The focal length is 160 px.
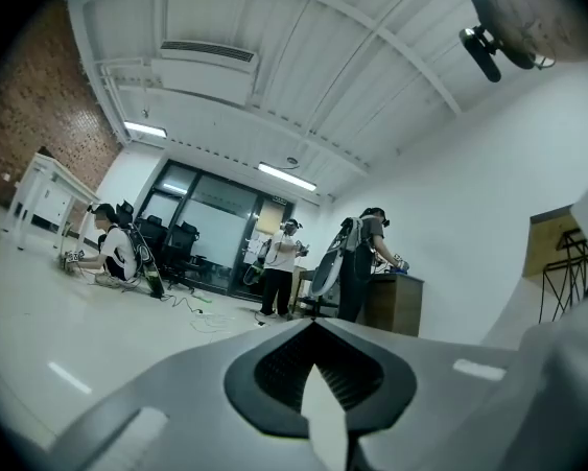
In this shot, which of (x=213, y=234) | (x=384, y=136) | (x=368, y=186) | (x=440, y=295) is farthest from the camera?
(x=213, y=234)

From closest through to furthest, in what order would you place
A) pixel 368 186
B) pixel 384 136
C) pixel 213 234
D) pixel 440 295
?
pixel 440 295 → pixel 384 136 → pixel 368 186 → pixel 213 234

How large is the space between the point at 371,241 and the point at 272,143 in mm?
2652

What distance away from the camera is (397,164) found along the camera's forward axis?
208.3 cm

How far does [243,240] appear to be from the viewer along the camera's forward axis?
11.539 feet

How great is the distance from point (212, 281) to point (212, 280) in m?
0.022

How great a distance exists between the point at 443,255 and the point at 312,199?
3220 mm

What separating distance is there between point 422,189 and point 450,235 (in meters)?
0.724

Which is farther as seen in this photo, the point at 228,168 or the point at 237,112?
the point at 228,168

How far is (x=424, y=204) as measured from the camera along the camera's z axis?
4.856 feet

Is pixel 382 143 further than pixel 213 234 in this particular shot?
No

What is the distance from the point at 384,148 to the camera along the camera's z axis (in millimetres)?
2285

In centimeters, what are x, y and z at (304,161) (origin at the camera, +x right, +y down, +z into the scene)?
(19.8, -153.0, 309.2)

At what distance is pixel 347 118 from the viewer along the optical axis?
2052 mm

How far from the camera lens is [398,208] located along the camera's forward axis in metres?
1.849

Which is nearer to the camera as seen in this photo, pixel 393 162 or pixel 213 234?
pixel 393 162

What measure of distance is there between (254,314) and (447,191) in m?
2.763

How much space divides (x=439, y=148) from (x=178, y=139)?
4906 mm

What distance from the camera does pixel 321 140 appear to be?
2478 millimetres

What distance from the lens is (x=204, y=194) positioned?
138.54 inches

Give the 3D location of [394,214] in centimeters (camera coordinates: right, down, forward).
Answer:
(134.6, -29.8, 188.6)

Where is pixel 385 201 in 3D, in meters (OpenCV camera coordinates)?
(1.367, -0.534, 2.120)

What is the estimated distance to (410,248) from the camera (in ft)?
4.940
